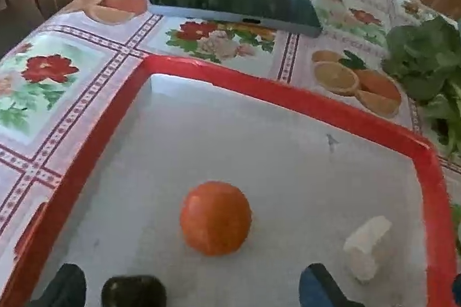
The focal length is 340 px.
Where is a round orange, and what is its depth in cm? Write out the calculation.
Pixel: (216, 218)
Edge pixels: (216, 181), (216, 256)
Apparent span = 256 − 181 = 75 px
Actual span ≈ 3.4 cm
Distance from the camera = focal length × actual span ÷ apparent span = 340 × 3.4 ÷ 75 = 15.4 cm
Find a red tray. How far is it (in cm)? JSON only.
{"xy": [435, 184], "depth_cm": 17.0}
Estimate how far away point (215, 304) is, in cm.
14.8
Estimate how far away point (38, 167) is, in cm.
18.1
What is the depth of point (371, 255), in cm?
14.4
